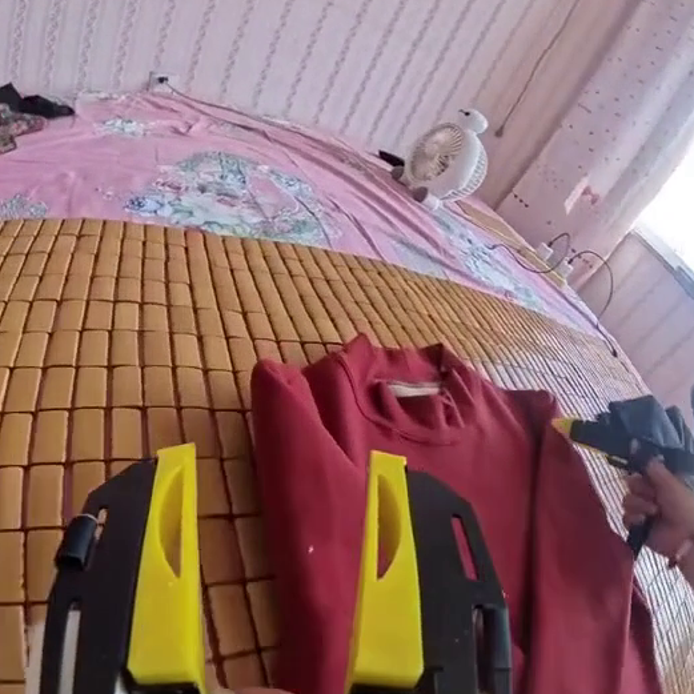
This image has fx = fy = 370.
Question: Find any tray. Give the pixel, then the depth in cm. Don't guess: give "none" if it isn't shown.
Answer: none

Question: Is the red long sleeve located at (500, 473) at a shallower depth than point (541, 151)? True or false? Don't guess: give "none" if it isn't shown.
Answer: True

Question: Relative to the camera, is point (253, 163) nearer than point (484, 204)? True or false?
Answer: True

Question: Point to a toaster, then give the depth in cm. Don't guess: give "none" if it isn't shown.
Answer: none

